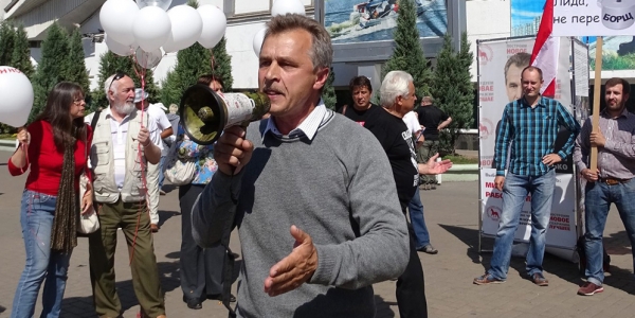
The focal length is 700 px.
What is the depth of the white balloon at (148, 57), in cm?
735.9
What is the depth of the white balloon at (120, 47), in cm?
702.3
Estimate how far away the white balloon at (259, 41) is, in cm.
814.8
